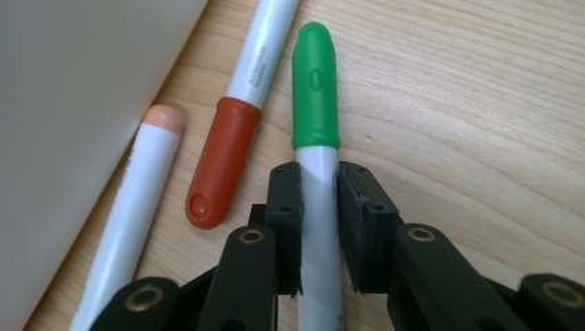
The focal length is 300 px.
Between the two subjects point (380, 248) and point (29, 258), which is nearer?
point (380, 248)

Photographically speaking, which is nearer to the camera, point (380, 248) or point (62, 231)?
point (380, 248)

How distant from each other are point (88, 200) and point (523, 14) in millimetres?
175

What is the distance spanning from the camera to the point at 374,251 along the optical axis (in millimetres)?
71

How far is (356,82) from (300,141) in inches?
1.78

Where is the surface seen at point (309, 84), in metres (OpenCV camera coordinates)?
(0.005, -0.024, 0.088)

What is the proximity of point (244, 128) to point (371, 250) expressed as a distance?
6.2 cm

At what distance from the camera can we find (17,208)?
85mm

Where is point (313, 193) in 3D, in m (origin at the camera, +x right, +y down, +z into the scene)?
(0.006, 0.008, 0.086)

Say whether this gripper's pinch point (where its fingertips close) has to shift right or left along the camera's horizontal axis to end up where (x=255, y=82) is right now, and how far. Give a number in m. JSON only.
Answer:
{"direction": "left", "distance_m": 0.022}

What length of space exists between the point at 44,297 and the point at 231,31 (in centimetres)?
13.5

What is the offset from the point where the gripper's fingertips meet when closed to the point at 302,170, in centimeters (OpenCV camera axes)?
(-0.6, -0.5, -2.4)

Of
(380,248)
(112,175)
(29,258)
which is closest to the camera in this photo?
(380,248)

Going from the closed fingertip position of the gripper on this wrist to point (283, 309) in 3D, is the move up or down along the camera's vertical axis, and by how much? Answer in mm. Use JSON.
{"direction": "down", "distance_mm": 42}

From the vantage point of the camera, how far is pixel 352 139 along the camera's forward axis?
0.11 meters

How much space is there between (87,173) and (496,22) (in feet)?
0.52

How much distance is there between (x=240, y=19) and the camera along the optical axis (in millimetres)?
128

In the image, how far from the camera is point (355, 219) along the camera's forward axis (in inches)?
2.92

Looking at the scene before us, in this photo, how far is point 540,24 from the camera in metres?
0.11

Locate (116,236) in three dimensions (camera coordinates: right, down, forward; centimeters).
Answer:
(-6.3, 2.6, 10.7)

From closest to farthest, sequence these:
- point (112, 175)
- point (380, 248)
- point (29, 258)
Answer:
point (380, 248) → point (29, 258) → point (112, 175)

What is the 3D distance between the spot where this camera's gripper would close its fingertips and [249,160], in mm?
28

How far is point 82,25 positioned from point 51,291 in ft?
0.35

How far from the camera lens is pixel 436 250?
2.47 inches

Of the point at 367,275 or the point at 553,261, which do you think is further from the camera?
the point at 553,261

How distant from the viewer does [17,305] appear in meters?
0.10

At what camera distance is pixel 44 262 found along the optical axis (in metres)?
0.10
